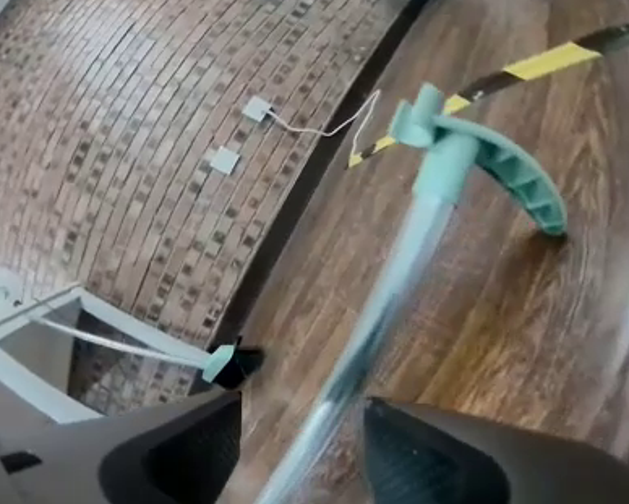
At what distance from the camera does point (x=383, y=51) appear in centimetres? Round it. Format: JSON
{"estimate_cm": 98}
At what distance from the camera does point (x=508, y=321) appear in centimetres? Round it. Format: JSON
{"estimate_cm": 13}
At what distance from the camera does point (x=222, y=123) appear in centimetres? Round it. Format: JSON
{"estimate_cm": 89}
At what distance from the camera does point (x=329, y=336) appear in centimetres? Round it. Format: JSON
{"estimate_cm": 31}
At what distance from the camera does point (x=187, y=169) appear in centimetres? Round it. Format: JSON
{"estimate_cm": 88}
